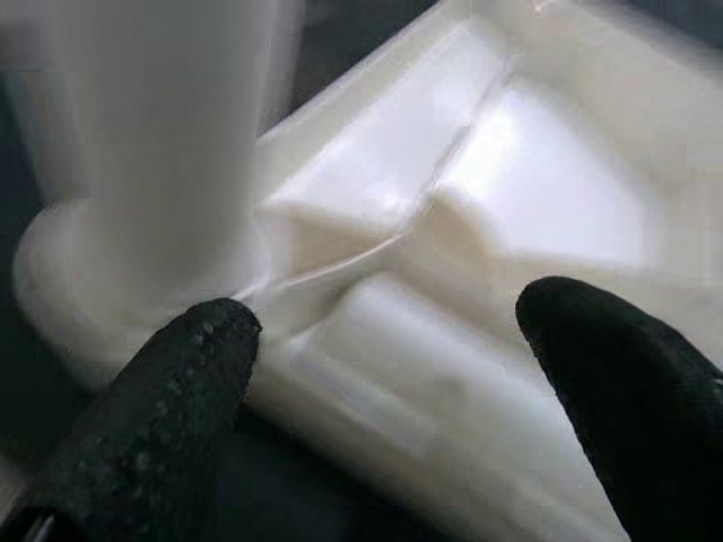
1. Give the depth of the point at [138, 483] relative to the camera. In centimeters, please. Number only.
5.6
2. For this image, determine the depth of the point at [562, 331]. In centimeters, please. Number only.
8.8
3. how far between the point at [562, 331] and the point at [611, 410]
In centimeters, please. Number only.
1.9
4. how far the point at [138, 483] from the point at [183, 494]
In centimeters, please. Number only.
1.0
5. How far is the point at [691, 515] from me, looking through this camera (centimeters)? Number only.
5.7
